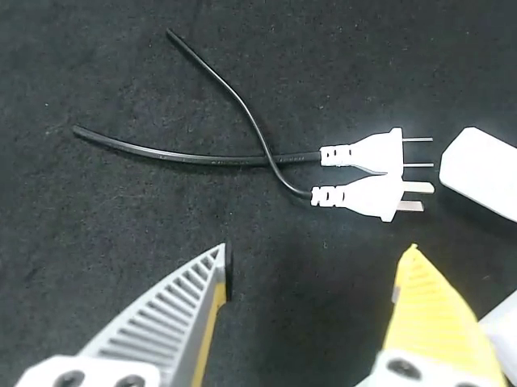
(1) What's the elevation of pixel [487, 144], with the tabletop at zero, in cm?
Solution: It's 1.9cm up.
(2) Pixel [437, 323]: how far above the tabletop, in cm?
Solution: It's 8.6cm up.
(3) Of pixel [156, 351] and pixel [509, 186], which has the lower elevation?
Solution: Pixel [509, 186] is lower.
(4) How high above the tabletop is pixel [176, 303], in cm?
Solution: It's 7.4cm up.
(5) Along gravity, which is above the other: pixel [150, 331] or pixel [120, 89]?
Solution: Pixel [150, 331] is higher.
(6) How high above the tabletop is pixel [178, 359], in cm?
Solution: It's 8.8cm up.
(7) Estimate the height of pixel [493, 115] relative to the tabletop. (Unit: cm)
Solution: Its height is 0.0cm.
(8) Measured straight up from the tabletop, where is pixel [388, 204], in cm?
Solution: Its height is 1.6cm.
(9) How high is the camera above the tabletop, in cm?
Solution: It's 17.3cm up.
